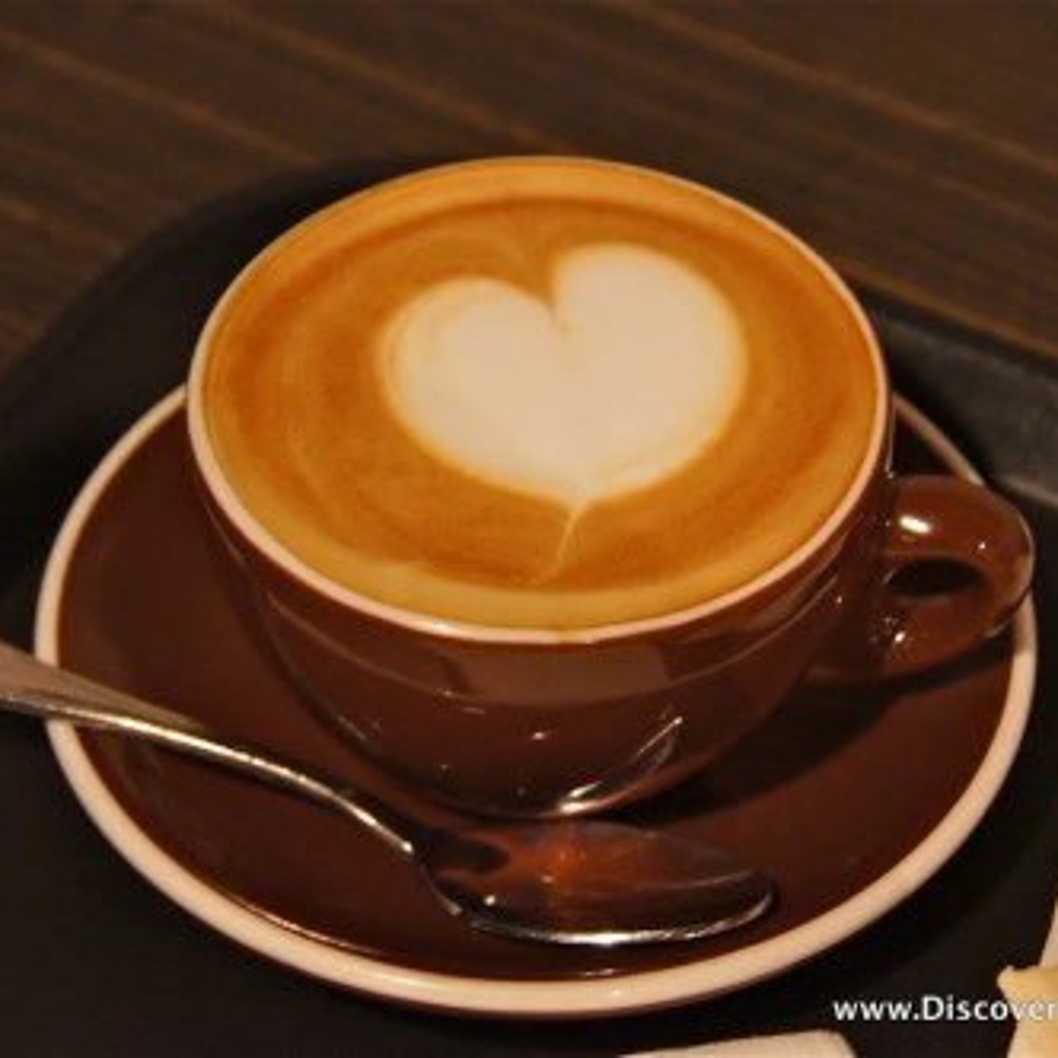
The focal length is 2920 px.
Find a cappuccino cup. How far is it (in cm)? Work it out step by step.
Pixel: (572, 482)
Edge pixels: (189, 387), (1024, 591)
Span in pixels = √((1024 − 189)² + (591 − 387)²) = 860 px
True span ≈ 12.0 cm
Distance = focal length × true span ÷ span in pixels = 2920 × 12.0 ÷ 860 = 40.7 cm
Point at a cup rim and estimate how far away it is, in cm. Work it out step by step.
Pixel: (530, 635)
Edge pixels: (192, 450), (887, 431)
Span in pixels = √((887 − 192)² + (450 − 431)²) = 695 px
True span ≈ 9.4 cm
Distance = focal length × true span ÷ span in pixels = 2920 × 9.4 ÷ 695 = 39.5 cm
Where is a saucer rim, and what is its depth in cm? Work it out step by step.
Pixel: (514, 989)
Edge pixels: (65, 779), (935, 865)
Span in pixels = √((935 − 65)² + (865 − 779)²) = 874 px
True span ≈ 11.7 cm
Distance = focal length × true span ÷ span in pixels = 2920 × 11.7 ÷ 874 = 39.1 cm
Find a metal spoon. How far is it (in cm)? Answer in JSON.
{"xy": [450, 858], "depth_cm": 40.9}
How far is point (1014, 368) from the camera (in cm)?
47.9
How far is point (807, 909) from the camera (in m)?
0.401
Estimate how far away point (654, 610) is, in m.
0.382
